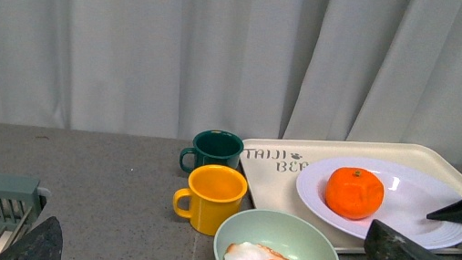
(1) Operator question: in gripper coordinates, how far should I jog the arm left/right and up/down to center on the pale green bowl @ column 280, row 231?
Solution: 11.6 centimeters right, 22.6 centimeters down
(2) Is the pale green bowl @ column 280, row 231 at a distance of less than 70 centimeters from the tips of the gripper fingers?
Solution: yes
